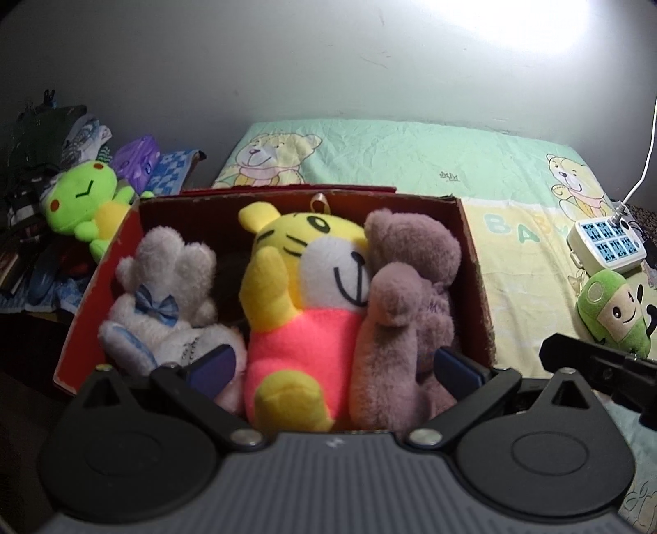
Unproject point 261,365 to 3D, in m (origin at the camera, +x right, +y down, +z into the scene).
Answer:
(-0.043, 0.051, 0.161)

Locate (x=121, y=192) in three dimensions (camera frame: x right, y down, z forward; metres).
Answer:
(-0.346, -0.129, 0.386)

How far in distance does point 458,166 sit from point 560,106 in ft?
1.16

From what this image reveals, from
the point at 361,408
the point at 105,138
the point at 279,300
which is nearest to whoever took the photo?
the point at 361,408

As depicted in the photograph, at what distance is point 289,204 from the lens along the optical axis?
0.789 feet

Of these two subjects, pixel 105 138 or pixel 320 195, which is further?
pixel 105 138

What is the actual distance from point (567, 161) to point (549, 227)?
27.7cm

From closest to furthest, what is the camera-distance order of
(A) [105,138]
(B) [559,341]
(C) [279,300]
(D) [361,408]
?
(B) [559,341], (D) [361,408], (C) [279,300], (A) [105,138]

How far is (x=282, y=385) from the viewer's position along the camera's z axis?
12.1 cm

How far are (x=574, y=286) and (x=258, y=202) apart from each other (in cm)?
39.4

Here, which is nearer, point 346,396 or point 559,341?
point 559,341

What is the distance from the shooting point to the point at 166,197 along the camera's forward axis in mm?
242

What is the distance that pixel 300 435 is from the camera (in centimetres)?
5.9

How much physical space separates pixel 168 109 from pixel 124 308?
59.1cm

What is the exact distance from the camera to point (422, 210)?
23.5 centimetres

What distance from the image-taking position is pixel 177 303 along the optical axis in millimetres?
212

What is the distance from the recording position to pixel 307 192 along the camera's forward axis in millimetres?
234

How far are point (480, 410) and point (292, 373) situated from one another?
81 mm

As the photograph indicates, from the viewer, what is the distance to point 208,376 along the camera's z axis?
0.11m

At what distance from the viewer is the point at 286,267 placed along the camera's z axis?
0.600ft

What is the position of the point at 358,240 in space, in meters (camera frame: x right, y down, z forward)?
(0.014, -0.024, 0.213)

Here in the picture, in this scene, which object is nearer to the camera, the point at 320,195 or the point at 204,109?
the point at 320,195

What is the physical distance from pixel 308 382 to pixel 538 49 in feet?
2.30
